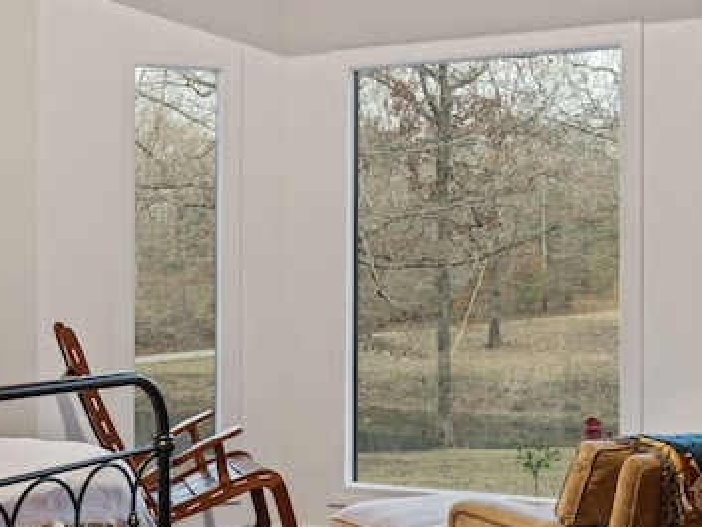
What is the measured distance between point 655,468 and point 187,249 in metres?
2.88

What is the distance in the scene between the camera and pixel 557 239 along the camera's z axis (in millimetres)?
4849

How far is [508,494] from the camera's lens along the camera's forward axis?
4.97 meters

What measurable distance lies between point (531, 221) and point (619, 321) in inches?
22.0

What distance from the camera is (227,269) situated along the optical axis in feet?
17.0

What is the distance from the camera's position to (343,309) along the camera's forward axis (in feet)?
16.9

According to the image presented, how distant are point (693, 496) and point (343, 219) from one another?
2.61m

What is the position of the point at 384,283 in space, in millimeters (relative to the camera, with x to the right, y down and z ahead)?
(150, 89, 5190)

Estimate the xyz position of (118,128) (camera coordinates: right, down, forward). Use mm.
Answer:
(-1007, -585, 5070)

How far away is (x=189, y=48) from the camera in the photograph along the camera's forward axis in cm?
516

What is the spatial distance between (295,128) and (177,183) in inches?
23.0

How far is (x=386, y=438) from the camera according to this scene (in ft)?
17.0

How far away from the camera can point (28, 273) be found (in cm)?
495

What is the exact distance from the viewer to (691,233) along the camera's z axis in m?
4.52

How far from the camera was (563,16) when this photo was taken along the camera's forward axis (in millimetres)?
4784

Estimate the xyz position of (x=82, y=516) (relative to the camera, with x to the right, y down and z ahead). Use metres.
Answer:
(-0.70, 0.66, 3.05)

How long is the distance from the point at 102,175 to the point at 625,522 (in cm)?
300

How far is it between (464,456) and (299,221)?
1271 mm
